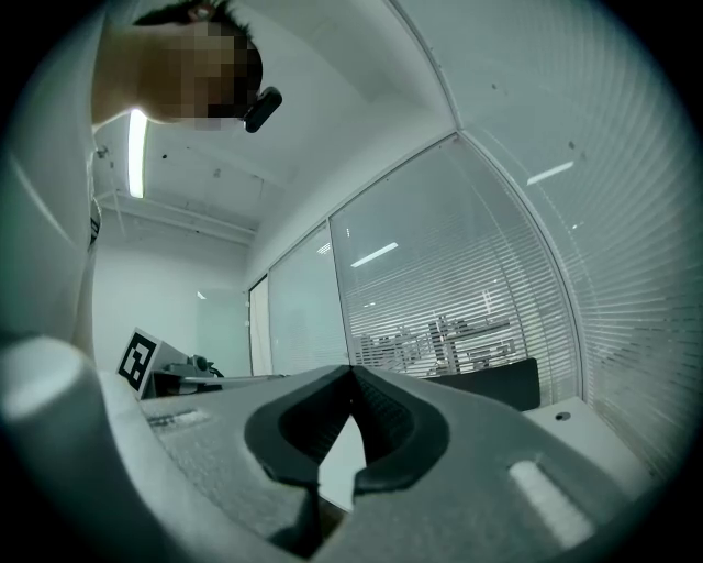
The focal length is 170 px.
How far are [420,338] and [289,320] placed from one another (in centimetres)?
125.4

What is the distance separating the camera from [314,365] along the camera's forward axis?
125.5 centimetres

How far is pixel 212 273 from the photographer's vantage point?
2.134 m

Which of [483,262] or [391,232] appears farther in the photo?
[391,232]

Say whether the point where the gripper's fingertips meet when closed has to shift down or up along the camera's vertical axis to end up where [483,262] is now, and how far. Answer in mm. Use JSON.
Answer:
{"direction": "up", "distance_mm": 145}

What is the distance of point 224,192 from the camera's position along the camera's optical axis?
2018mm

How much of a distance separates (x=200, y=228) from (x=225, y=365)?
85.31 inches

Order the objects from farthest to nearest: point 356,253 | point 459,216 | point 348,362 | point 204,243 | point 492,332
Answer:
point 204,243 > point 356,253 > point 348,362 > point 459,216 > point 492,332

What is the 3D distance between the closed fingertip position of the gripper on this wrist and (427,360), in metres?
0.878

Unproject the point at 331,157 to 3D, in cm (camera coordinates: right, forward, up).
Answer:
(-25.5, 174.5, 149.1)

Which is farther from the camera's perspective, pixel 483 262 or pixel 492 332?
pixel 483 262

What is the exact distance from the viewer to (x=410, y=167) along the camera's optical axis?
1.086 meters

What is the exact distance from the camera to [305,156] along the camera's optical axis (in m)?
1.986

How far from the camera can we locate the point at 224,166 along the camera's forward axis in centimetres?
172.0

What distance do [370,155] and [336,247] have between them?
95.9 cm

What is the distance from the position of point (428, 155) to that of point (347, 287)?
1.176 m

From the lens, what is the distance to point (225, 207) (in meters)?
2.206

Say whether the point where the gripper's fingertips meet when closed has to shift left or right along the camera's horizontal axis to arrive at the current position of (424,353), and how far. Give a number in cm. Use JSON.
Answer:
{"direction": "right", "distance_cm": 39.6}

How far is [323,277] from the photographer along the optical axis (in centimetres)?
141.1

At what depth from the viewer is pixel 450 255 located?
2.712 feet

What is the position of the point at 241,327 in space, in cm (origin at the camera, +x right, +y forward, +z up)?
(-165.6, 216.1, -69.8)

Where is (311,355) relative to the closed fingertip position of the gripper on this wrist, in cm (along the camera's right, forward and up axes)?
(-33.4, 119.3, -57.9)

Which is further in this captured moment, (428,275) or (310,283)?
(310,283)

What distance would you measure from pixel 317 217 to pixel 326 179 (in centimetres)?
49.2

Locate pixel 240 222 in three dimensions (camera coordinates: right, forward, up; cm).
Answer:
(-198.7, 253.2, 102.3)

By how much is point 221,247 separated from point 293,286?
1.866 meters

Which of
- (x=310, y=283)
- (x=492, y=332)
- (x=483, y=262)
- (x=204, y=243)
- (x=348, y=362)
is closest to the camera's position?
(x=492, y=332)
